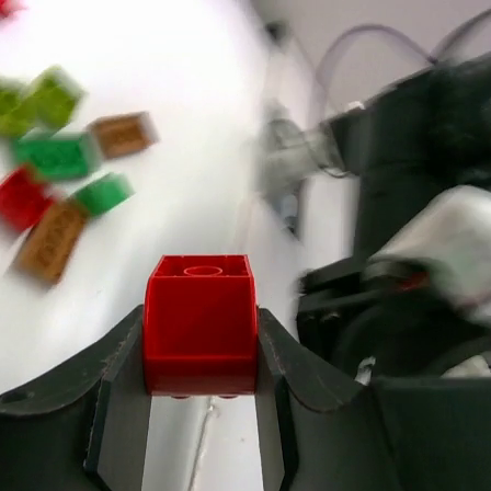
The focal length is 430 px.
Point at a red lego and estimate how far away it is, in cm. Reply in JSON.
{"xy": [201, 312], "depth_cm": 12.6}
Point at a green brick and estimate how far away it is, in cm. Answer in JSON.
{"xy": [61, 158], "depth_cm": 32.8}
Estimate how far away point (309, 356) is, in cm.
9.7
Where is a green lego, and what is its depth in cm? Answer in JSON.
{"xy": [1, 109], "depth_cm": 28.7}
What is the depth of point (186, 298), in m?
0.128
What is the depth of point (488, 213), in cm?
14.9
